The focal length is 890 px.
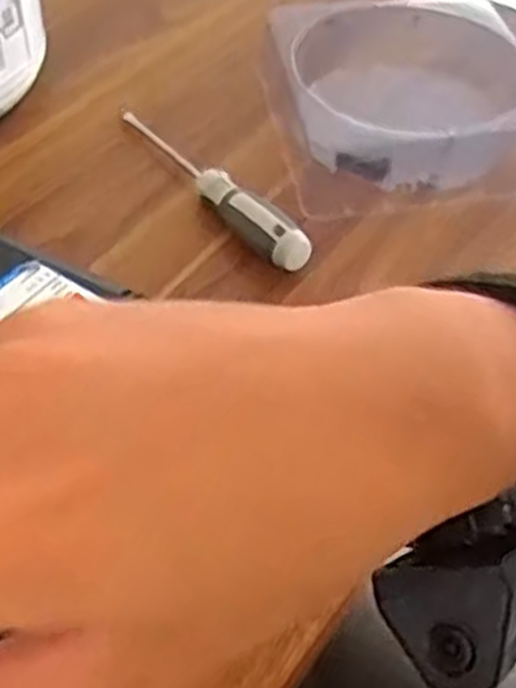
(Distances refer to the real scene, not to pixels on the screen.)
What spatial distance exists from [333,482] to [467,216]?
1.380 feet

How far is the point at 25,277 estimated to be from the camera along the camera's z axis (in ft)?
1.41

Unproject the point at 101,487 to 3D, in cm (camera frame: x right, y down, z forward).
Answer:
(-2.5, 2.3, 14.3)

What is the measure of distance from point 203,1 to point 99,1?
0.08 metres

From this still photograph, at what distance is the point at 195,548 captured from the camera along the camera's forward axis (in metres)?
0.15

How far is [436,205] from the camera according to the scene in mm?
551

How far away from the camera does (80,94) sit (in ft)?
2.07

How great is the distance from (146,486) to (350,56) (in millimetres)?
552

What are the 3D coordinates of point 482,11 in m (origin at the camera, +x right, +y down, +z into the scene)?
(0.158, -0.234, 0.621)

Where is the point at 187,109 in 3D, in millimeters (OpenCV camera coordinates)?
(-51, -169, 636)

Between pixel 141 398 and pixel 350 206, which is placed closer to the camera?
pixel 141 398

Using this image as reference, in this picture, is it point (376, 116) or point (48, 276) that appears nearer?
point (48, 276)

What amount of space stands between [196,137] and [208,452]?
501mm

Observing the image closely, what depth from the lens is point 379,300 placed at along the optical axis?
196 mm

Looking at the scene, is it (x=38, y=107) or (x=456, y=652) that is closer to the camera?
(x=456, y=652)

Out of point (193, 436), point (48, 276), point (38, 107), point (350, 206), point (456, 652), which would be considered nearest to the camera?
point (193, 436)

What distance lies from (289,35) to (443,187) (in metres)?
0.16

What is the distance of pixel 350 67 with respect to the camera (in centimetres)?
64.4

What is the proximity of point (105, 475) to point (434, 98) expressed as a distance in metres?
0.56

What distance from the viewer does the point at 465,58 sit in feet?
2.08

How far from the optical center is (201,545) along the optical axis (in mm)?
149

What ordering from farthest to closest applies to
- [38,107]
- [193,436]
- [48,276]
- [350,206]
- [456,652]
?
[38,107]
[350,206]
[48,276]
[456,652]
[193,436]

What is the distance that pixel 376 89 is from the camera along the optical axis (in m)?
0.65
